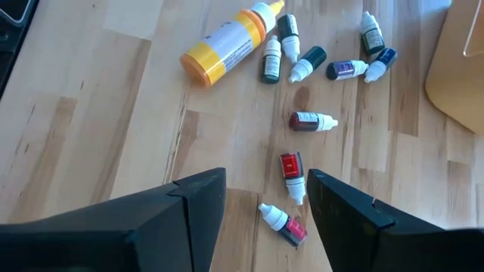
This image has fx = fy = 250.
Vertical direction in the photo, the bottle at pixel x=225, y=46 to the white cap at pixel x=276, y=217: down.
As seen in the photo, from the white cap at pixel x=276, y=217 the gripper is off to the left.
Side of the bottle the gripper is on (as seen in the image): right
